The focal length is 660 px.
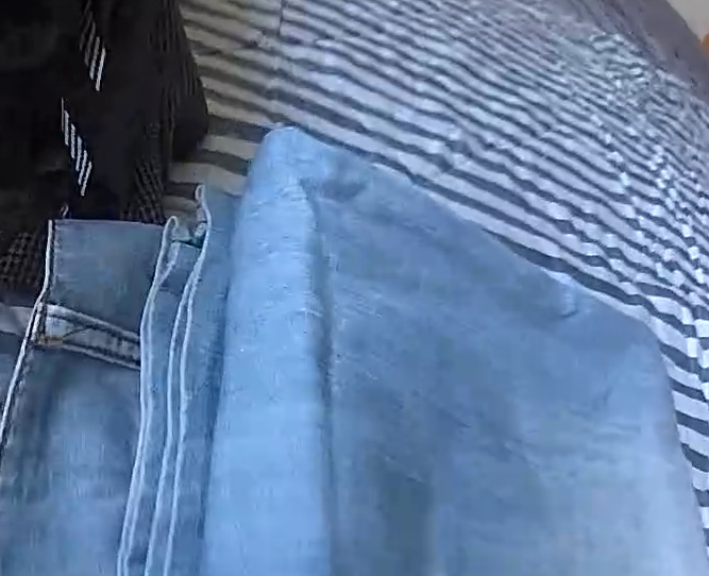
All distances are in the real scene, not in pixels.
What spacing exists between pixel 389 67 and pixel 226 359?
0.850 feet

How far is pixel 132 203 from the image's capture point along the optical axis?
207mm

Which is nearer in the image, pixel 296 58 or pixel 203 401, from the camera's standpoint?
pixel 203 401

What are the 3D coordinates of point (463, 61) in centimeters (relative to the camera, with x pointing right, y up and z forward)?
(7.9, 15.6, 42.8)

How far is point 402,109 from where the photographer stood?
0.348 meters

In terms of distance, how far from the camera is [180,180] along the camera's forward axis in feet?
0.800

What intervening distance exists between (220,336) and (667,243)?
363 mm

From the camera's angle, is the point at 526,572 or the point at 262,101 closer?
the point at 526,572

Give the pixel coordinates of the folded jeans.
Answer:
(322, 536)

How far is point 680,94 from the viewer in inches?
27.91

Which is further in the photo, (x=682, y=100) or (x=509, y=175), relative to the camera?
(x=682, y=100)

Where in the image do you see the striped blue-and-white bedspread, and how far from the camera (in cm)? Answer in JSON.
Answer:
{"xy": [483, 57], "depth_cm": 44.8}

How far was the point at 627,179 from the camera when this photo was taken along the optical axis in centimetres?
45.1

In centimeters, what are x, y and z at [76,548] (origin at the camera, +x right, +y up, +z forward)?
(-6.6, -6.1, 13.7)

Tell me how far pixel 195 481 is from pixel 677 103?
28.22 inches

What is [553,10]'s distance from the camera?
2.079ft

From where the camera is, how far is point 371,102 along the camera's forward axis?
33.9cm

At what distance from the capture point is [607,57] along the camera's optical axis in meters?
0.617

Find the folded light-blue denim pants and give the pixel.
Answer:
(322, 450)

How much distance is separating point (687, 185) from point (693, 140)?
140mm
